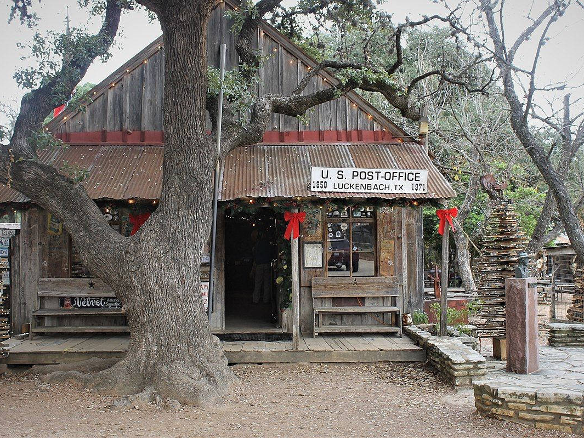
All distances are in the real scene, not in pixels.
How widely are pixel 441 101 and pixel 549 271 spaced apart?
11342 millimetres

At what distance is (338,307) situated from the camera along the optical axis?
10549 mm

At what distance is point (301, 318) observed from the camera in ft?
35.1

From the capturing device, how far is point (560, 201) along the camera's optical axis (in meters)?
9.86

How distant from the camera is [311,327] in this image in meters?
10.7

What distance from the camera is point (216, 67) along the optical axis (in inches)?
431

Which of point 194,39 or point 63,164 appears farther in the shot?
point 63,164

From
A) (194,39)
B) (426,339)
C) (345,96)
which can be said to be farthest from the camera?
(345,96)

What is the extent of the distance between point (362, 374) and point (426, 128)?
486 centimetres

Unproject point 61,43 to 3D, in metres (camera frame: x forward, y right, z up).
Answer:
(8.56, -3.72, 2.84)

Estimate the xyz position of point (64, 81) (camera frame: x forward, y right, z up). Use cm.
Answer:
(842, -361, 218)

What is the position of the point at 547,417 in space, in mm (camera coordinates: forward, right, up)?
(5991, 2925, -2279)

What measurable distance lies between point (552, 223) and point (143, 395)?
67.1 ft

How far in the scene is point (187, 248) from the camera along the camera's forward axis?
7.56m

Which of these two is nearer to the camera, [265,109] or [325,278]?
[265,109]

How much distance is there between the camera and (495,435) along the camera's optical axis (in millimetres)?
5888

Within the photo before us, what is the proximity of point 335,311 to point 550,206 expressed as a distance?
6809 mm

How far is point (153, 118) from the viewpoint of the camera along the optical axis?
10975 mm

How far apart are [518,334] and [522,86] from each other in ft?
17.8

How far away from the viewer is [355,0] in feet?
33.9

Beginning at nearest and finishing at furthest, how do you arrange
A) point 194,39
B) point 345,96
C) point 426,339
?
point 194,39 < point 426,339 < point 345,96

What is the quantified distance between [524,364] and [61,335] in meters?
8.32

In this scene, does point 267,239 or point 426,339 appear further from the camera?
point 267,239
